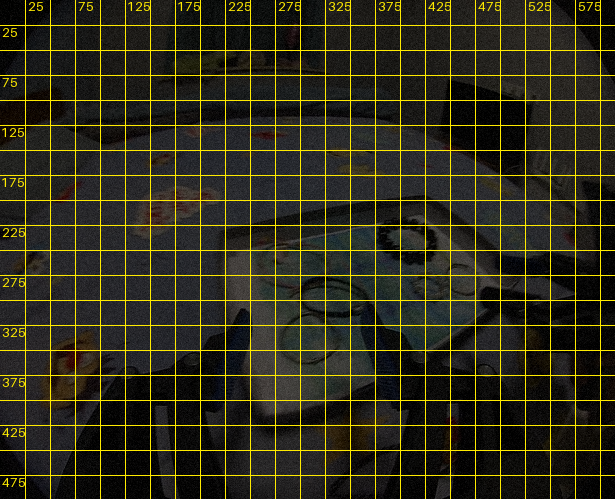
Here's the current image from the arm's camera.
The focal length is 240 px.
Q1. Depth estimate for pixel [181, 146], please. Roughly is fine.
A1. 59cm.

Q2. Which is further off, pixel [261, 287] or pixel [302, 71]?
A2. Pixel [302, 71].

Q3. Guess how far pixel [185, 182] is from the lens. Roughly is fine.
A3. 40cm.

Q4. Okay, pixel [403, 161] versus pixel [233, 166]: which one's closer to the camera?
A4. Pixel [233, 166].

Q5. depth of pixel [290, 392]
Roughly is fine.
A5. 14cm.

